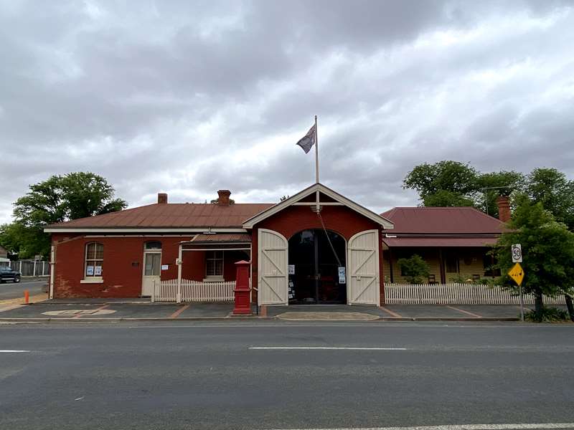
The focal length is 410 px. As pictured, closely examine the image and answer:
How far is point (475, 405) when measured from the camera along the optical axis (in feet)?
16.8

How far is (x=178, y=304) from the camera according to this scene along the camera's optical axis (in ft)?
58.5

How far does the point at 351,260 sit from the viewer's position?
17688 mm

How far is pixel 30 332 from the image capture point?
1141 cm

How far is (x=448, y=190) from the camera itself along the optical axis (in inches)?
2233

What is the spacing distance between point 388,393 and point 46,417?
14.1 feet

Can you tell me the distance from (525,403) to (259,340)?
5839 mm

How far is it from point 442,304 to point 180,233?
42.8 ft

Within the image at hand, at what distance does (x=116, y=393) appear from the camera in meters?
5.64

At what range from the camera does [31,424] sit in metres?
4.57

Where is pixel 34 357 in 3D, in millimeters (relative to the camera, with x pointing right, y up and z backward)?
(-4913, -2780, -7934)

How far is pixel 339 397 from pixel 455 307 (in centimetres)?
1327

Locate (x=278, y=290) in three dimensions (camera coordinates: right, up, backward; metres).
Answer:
(-0.35, -3.23, -17.45)

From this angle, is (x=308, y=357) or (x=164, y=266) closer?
(x=308, y=357)

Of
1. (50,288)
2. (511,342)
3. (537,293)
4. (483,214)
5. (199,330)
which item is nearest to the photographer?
(511,342)

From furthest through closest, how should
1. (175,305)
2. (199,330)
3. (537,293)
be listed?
(175,305) → (537,293) → (199,330)

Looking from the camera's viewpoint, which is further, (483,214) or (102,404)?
(483,214)

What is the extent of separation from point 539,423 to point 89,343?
348 inches

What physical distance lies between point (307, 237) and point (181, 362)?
446 inches

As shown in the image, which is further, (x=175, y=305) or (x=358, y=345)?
(x=175, y=305)

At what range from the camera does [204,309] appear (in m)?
16.2

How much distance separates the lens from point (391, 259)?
22.7 metres

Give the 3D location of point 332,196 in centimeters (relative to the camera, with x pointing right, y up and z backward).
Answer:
(200, 80, -1792)
